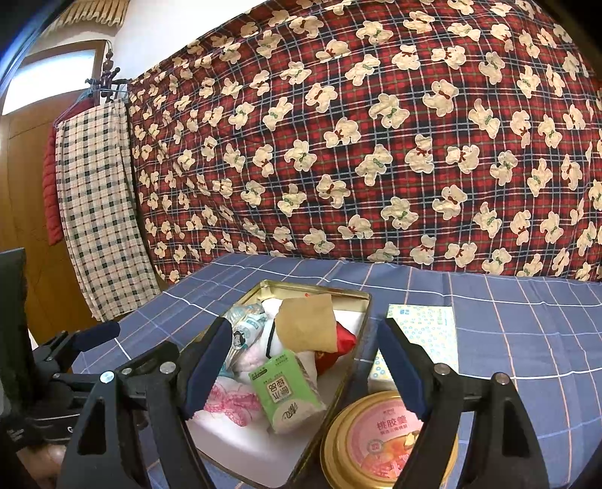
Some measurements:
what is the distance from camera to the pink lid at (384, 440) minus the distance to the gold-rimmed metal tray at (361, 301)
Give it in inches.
-8.2 inches.
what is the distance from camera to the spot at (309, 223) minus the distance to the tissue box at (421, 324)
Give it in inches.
11.6 inches.
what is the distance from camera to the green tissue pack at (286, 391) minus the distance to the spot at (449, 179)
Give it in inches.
-7.3 inches.
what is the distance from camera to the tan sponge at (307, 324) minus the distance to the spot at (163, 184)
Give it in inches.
-20.0 inches.
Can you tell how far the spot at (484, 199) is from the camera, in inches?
13.6 inches.
